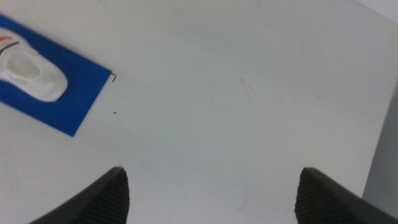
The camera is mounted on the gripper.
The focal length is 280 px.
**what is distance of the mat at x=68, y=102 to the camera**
~36.9 cm

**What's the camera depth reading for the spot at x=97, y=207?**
~8.5 cm

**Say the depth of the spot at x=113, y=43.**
~39.7 cm

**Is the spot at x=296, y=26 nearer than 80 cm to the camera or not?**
Yes

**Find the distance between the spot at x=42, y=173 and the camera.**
~34.7 cm

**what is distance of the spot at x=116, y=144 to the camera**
~36.7 cm

